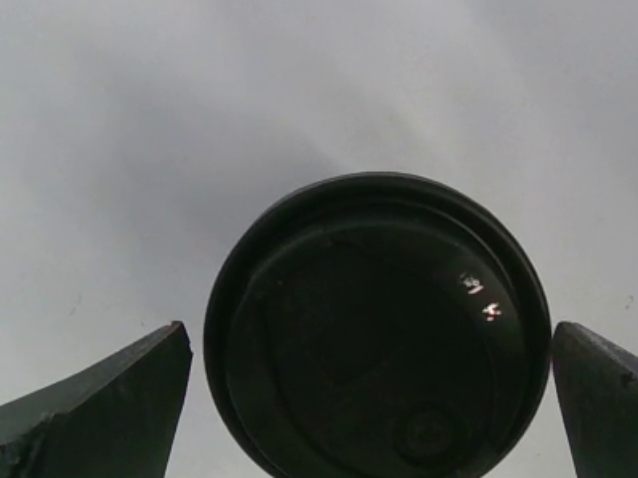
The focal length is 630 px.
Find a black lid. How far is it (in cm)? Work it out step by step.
Position in the image: (379, 331)
Endpoints: (205, 340), (549, 340)
Apparent size = 549 − 205 = 344 px
Actual size ≈ 8.0 cm
Depth = focal length × actual size / apparent size = 630 × 8.0 / 344 = 14.7 cm
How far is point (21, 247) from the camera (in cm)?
23.9
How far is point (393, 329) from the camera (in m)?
0.138
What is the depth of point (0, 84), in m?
0.228
